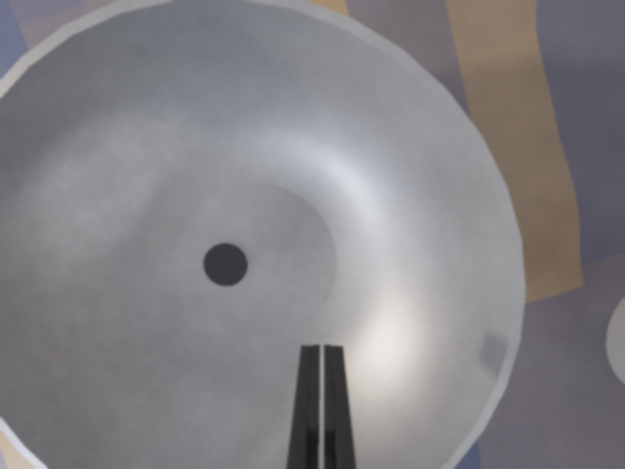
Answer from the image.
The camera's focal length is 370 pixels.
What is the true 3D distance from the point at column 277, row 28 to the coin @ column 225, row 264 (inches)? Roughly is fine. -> About 4 in
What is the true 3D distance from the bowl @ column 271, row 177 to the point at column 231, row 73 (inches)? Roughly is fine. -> About 2 in
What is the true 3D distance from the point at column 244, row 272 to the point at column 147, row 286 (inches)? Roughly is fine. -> About 2 in
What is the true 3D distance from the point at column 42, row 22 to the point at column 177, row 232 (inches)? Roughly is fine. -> About 4 in
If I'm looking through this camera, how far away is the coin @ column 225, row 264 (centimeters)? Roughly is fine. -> About 17 cm
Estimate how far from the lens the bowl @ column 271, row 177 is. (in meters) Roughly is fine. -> About 0.16 m
